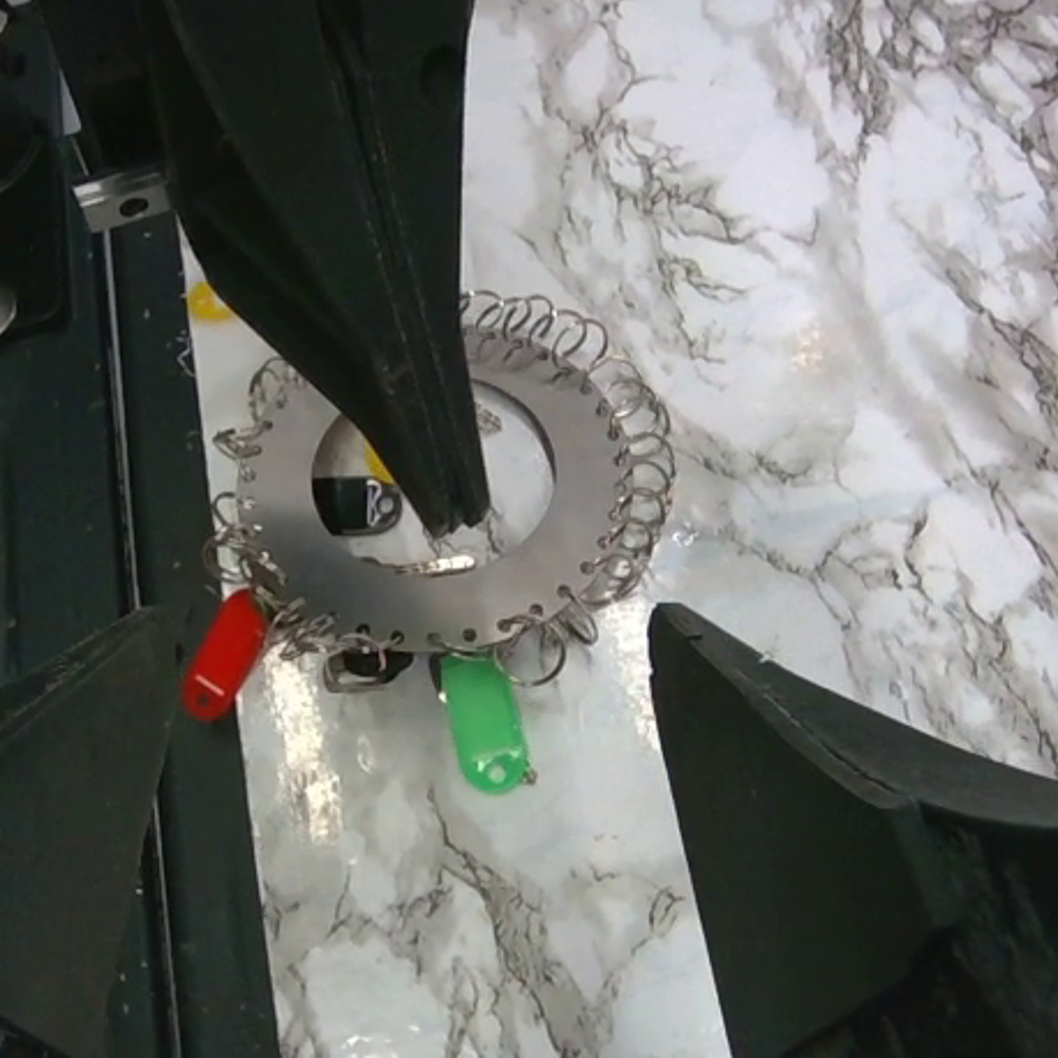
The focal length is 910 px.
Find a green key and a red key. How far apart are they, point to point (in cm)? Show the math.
Green key: at (477, 689), depth ~ 29.5 cm
Red key: at (225, 659), depth ~ 31.8 cm
Offset across the image ~ 8.8 cm
Depth offset = 31.8 - 29.5 = 2.3 cm
Distance = sqrt(offset across the image**2 + depth offset**2) = sqrt(8.8**2 + 2.3**2) = 9.1 cm
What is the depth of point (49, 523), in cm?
35.1
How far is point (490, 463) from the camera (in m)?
0.337
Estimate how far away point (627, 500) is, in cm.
32.0
